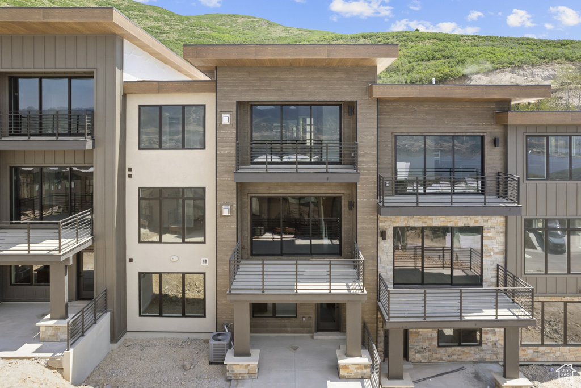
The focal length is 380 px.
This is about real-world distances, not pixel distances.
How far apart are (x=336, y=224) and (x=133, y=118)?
7.12 m

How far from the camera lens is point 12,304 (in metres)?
12.3

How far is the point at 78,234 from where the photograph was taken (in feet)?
35.2

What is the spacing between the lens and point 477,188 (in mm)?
11992

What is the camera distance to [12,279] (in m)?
12.4

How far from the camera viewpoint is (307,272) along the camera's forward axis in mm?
11125

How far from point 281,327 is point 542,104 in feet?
115

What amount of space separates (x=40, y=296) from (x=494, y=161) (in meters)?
15.1

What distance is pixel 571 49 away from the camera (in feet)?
145

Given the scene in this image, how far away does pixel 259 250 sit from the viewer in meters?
12.2

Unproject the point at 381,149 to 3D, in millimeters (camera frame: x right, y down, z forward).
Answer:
(2795, -1376, 11742)

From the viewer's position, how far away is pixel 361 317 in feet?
33.2

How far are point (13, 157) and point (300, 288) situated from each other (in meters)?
9.80

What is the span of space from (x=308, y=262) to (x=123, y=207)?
5.95 m

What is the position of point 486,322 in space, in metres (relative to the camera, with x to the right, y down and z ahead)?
(5.02, 3.30, 9.80)

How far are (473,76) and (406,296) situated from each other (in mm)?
36164

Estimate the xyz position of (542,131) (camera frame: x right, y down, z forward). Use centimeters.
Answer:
(767, -190, 1166)

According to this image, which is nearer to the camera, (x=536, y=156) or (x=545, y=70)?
(x=536, y=156)

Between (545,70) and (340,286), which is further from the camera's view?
(545,70)

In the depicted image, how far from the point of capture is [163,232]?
39.4 ft
